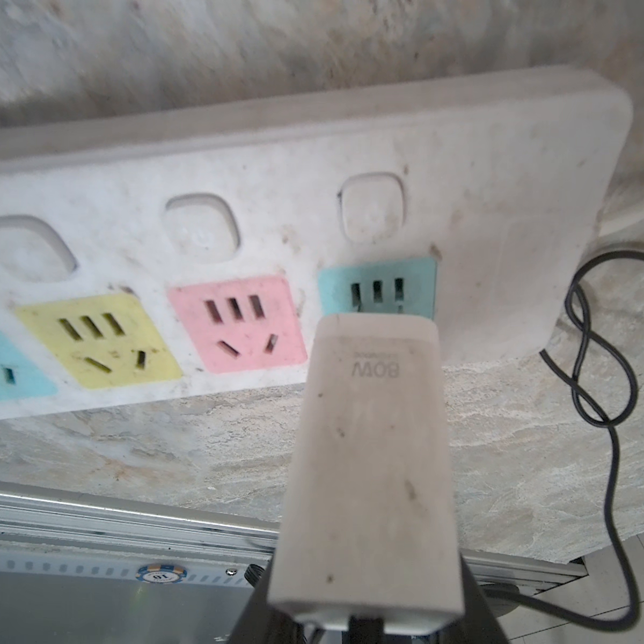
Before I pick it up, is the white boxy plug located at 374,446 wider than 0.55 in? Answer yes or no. Yes
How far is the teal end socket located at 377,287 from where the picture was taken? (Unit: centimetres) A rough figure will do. About 11 cm
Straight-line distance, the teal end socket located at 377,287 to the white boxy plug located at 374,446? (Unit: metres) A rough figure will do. About 0.05 m
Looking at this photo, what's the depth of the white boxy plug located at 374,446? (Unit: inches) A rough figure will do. About 3 in
